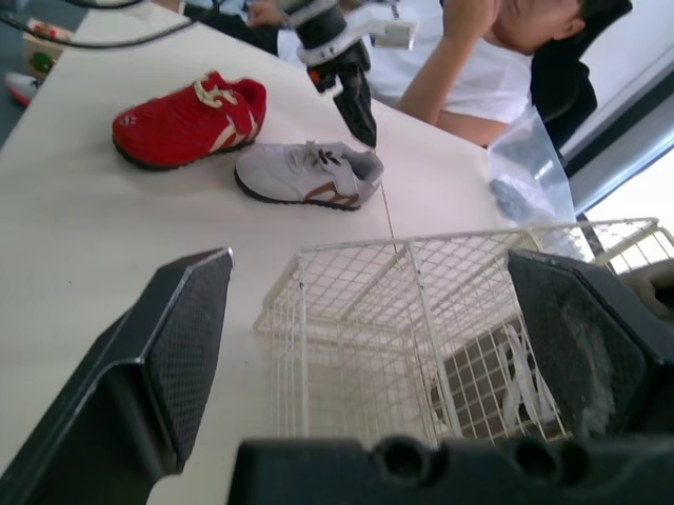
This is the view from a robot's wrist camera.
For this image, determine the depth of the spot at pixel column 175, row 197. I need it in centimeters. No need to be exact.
It's roughly 37 cm from the lens.

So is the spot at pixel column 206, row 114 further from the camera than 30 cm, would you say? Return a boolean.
true

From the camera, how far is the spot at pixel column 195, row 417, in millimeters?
Close to 76 mm.

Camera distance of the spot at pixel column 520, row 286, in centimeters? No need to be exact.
Depth: 10 cm.

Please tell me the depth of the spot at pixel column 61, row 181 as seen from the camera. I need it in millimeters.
I'd say 330 mm.

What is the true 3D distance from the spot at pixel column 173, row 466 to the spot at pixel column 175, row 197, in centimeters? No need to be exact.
That's roughly 33 cm.

